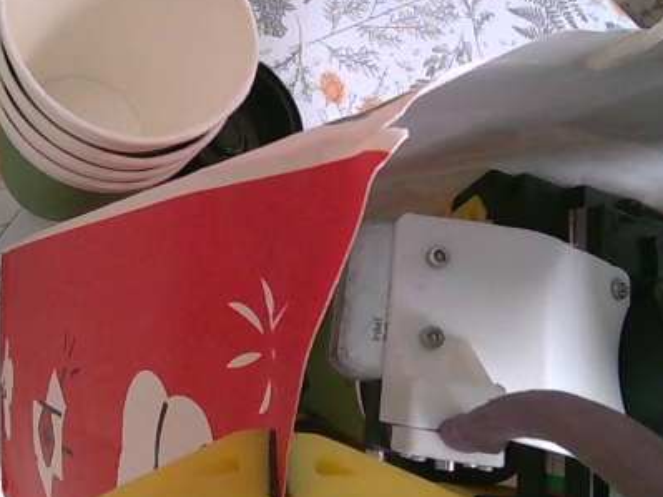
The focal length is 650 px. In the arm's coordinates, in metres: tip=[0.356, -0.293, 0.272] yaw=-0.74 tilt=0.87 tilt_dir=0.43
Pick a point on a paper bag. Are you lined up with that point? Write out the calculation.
Paper bag: pixel (162, 314)
Spot straight below the gripper: (56, 454)
Error right in the picture ≈ -0.009 m (measured in the arm's xy plane; from this camera angle, the point appears right of the landing spot)
Error up in the picture ≈ 0.028 m
Picture right, in the arm's axes = (cos(yaw), sin(yaw)) = (cos(-0.74), sin(-0.74)) = (0.738, -0.674)
Picture up, in the arm's axes = (-sin(yaw), cos(yaw)) = (0.674, 0.738)
Move = error right × picture right + error up × picture up = -0.009 × (0.738, -0.674) + 0.028 × (0.674, 0.738) = (0.012, 0.027) m
New position = tip + move = (0.356, -0.293) + (0.012, 0.027) = (0.368, -0.266) m
Length of the move = √(0.012² + 0.027²) = 0.030 m
Lined up (within 0.02 m)? 0.030 ≥ 0.02, so no
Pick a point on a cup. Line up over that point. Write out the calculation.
Cup: pixel (128, 24)
Spot straight below the gripper: (56, 454)
Error right in the picture ≈ 0.000 m
Error up in the picture ≈ 0.172 m
Picture right, in the arm's axes = (cos(yaw), sin(yaw)) = (cos(-0.74), sin(-0.74)) = (0.738, -0.674)
Picture up, in the arm's axes = (-sin(yaw), cos(yaw)) = (0.674, 0.738)
Move = error right × picture right + error up × picture up = 0.000 × (0.738, -0.674) + 0.172 × (0.674, 0.738) = (0.116, 0.127) m
New position = tip + move = (0.356, -0.293) + (0.116, 0.127) = (0.472, -0.166) m
Length of the move = √(0.116² + 0.127²) = 0.172 m
Already lined up (within 0.02 m)? 0.172 ≥ 0.02, so no
